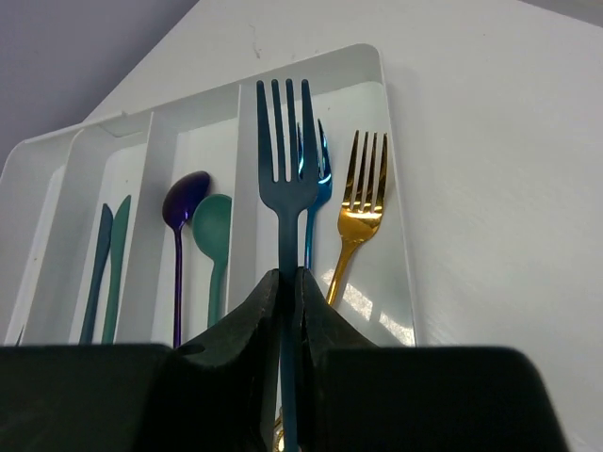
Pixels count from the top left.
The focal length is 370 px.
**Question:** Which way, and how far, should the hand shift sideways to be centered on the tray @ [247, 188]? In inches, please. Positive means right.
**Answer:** -1.3

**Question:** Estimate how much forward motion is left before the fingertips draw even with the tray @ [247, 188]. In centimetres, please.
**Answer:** 10.4

